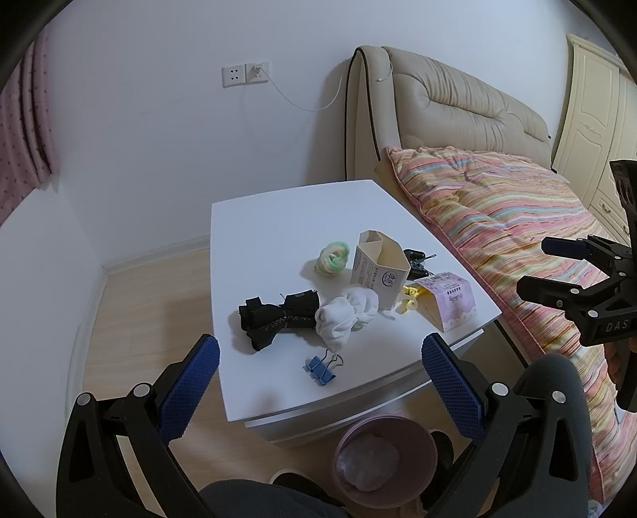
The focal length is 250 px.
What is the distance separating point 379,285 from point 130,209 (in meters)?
1.083

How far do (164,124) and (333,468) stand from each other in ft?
3.715

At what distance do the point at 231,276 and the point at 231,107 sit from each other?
771mm

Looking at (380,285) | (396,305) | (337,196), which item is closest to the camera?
(380,285)

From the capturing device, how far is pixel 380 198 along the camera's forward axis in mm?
458

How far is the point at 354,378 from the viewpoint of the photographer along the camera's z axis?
0.212 meters

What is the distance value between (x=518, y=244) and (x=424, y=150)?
0.438m

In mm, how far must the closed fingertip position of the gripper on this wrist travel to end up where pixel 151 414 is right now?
94

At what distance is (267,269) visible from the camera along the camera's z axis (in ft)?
1.014

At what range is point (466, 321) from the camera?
10.13 inches

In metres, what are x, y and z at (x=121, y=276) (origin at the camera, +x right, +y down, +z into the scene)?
(-1.013, 0.033, 0.933)

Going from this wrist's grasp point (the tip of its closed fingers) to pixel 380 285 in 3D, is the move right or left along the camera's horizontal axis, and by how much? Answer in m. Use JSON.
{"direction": "right", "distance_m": 0.060}

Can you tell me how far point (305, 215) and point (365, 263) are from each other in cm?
19.4

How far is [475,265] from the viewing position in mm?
493

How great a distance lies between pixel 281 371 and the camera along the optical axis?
21.4cm

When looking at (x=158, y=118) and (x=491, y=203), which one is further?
(x=158, y=118)

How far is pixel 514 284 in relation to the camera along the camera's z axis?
1.328 ft

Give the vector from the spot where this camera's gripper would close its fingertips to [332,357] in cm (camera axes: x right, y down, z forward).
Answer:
(1.1, 5.0, 9.7)

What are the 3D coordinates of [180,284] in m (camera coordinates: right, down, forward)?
(-0.600, 0.064, 0.919)

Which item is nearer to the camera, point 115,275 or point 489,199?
point 489,199

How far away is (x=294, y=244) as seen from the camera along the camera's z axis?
0.346 meters

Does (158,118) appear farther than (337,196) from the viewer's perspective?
Yes

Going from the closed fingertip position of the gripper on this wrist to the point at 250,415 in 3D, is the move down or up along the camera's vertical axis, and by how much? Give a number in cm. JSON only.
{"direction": "down", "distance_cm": 9.3}

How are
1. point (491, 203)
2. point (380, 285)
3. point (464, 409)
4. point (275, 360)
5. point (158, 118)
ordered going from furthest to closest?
point (158, 118)
point (491, 203)
point (380, 285)
point (275, 360)
point (464, 409)

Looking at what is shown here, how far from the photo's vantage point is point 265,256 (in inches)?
12.88

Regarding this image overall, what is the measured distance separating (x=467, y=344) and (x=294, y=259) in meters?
0.282

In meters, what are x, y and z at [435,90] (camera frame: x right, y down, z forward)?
(0.428, -0.671, 0.662)
